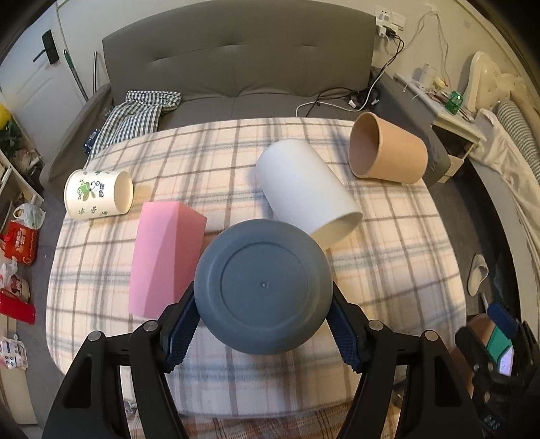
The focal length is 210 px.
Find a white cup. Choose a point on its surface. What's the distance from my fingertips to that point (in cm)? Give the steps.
Where the fingertips would meet: at (262, 285), depth ≈ 13.1 cm
White cup: at (305, 190), depth ≈ 15.8 cm
Ahead = object depth - fingertip depth = 15.8 - 13.1 = 2.7 cm
Right of the fingertips ≈ 3.4 cm
Down from the fingertips ≈ -6.7 cm
Straight-line distance = √(ahead² + right² + down²) = √(2.7² + 3.4² + (-6.7)²) = 8.0 cm
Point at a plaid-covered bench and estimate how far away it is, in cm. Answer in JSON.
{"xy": [387, 243], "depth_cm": 21.0}
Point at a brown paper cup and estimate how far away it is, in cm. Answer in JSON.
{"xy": [387, 152], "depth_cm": 19.0}
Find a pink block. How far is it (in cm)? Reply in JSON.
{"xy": [162, 260], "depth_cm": 14.4}
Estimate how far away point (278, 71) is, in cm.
63.9
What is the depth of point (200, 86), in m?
0.68
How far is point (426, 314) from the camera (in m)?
0.17
